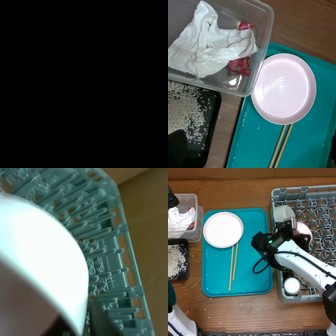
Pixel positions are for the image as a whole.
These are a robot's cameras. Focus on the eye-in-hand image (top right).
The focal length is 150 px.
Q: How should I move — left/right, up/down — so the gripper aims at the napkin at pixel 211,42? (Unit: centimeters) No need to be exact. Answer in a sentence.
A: Along its own axes, the gripper should go toward the napkin at pixel 211,42 by 11 centimetres left and 1 centimetre up.
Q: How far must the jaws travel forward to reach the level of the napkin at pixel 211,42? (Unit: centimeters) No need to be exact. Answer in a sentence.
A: Looking down the gripper's axis, the fingertips are behind the napkin at pixel 211,42 by 27 centimetres.
